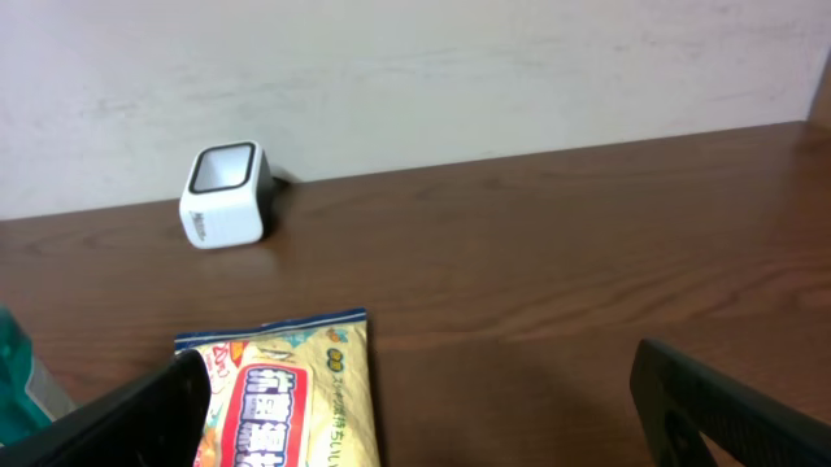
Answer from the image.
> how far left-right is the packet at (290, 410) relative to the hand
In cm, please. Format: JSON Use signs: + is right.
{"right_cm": -6.8}
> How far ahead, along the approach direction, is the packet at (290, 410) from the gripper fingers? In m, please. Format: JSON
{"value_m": 0.099}
